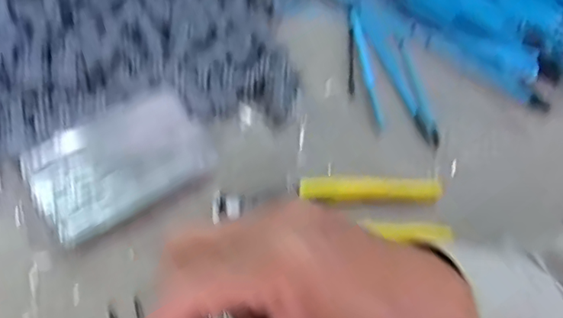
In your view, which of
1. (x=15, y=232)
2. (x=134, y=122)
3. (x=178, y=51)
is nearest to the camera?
(x=15, y=232)

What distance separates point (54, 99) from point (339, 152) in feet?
0.737

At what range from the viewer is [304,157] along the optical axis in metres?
0.432

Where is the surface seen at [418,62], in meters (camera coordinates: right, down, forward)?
(0.122, -0.086, 0.495)

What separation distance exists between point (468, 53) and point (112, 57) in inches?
11.95

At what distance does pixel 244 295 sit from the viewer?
0.188m

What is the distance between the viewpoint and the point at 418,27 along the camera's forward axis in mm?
513

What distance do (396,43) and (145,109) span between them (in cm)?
23.3

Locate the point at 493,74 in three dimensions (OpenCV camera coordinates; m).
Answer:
(0.184, -0.073, 0.485)

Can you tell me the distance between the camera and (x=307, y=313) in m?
0.189

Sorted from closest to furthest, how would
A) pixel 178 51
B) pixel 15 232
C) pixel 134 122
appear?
pixel 15 232 → pixel 134 122 → pixel 178 51

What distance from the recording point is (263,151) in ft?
1.402

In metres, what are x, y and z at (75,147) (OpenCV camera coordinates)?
(-0.153, -0.008, 0.414)

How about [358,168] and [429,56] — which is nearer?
[358,168]

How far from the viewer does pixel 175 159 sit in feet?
1.348

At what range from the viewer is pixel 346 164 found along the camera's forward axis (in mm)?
435

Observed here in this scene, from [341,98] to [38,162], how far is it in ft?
0.798

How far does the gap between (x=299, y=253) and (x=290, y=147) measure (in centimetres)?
25.0

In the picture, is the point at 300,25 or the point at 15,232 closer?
the point at 15,232

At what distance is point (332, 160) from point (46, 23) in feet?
0.815

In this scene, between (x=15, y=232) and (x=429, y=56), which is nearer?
(x=15, y=232)

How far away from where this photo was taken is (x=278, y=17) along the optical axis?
51.1 cm

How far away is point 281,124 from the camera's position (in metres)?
0.446
